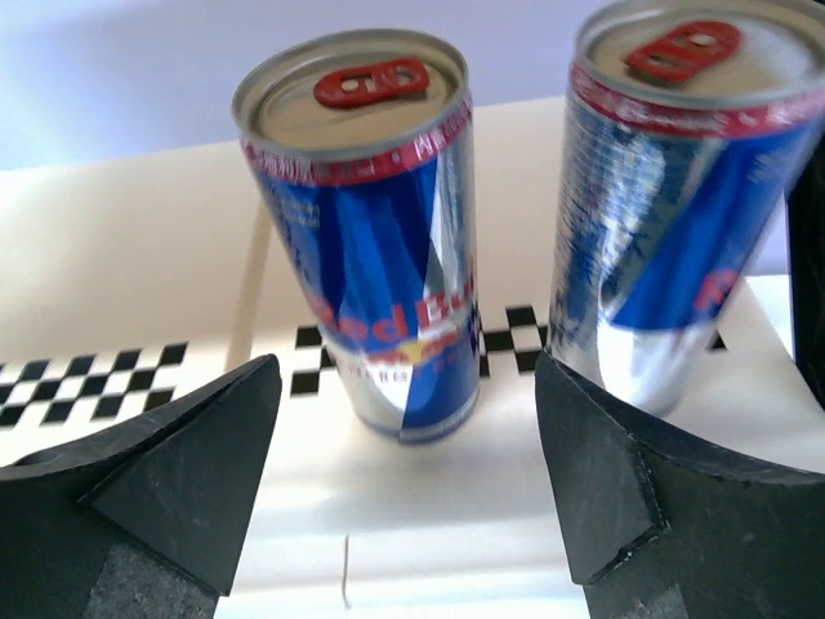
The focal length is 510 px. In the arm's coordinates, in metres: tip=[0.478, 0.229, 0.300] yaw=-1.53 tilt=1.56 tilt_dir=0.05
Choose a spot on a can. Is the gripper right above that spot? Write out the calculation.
Can: pixel (698, 96)
Going straight down, the gripper lands at: (404, 370)
Error right in the image ≈ 0.067 m
Error up in the image ≈ 0.010 m
Image right, in the arm's axes = (cos(yaw), sin(yaw)) = (cos(-1.53), sin(-1.53)) = (0.041, -0.999)
Image up, in the arm's axes = (-sin(yaw), cos(yaw)) = (0.999, 0.041)
Move = error right × image right + error up × image up = 0.067 × (0.041, -0.999) + 0.010 × (0.999, 0.041) = (0.013, -0.067) m
New position = tip + move = (0.478, 0.229) + (0.013, -0.067) = (0.491, 0.162) m
Length of the move = √(0.013² + (-0.067)²) = 0.068 m
Lined up (within 0.02 m)? 0.068 ≥ 0.02, so no
